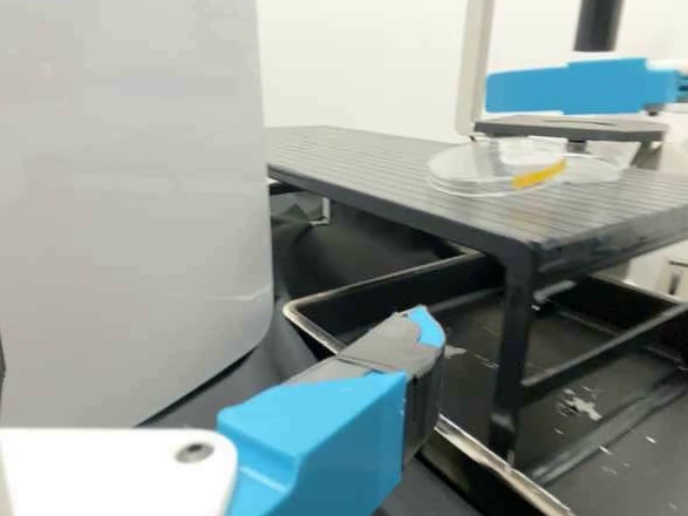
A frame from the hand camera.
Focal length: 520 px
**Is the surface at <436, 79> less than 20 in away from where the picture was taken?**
no

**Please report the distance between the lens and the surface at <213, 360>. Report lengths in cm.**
39.1 cm

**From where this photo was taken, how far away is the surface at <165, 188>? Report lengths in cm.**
32.8 cm

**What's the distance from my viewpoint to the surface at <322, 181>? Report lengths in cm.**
36.7 cm

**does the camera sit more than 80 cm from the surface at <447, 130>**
yes

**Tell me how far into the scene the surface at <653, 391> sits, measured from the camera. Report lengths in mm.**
391 mm

